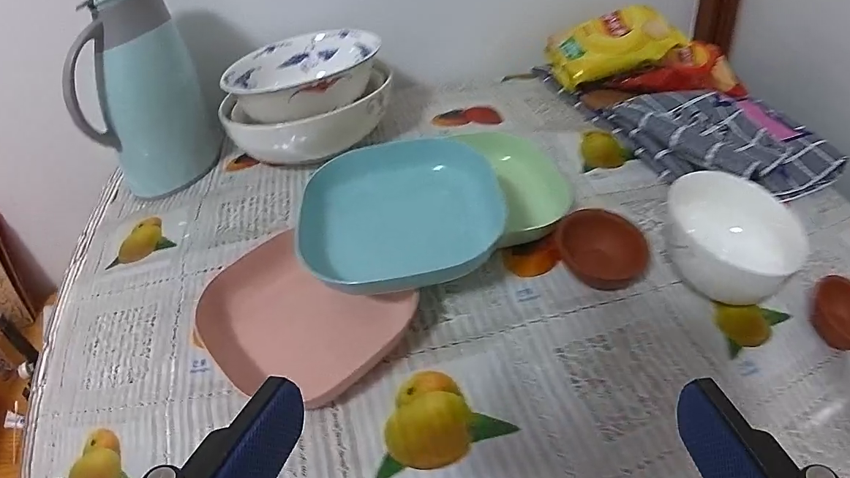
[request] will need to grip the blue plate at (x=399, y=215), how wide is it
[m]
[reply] About 0.144m across.
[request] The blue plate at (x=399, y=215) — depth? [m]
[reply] Roughly 0.332m from the viewpoint.
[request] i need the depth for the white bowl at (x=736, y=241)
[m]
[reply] I'd estimate 0.343m.
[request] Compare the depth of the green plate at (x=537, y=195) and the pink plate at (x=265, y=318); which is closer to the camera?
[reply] The pink plate is closer.
